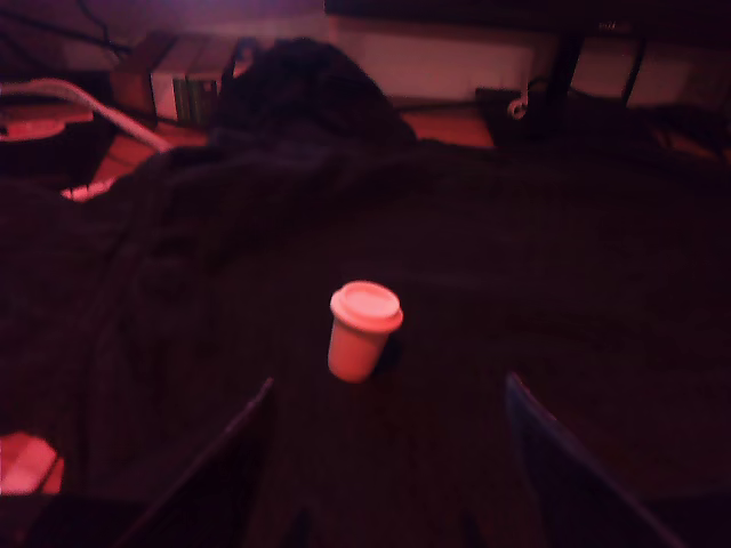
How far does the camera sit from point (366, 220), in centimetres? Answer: 37.2 centimetres.
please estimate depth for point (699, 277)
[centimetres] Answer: 36.0 centimetres.
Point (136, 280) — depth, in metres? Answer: 0.267 metres.
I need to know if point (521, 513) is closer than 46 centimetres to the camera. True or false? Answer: True.
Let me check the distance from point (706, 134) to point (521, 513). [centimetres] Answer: 54.5 centimetres.
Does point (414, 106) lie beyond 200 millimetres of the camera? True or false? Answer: True.
